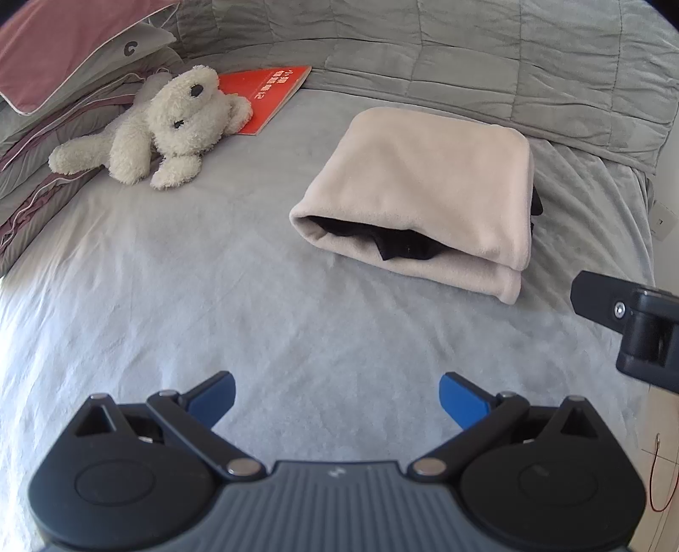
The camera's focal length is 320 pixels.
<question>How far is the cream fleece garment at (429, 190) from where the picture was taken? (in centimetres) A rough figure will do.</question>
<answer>22 centimeters</answer>
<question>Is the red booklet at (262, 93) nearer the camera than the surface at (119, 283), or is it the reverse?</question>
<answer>the surface at (119, 283)</answer>
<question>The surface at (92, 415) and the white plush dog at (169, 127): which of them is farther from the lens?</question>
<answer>the white plush dog at (169, 127)</answer>
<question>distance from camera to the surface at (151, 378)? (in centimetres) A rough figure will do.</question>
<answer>23 centimeters</answer>
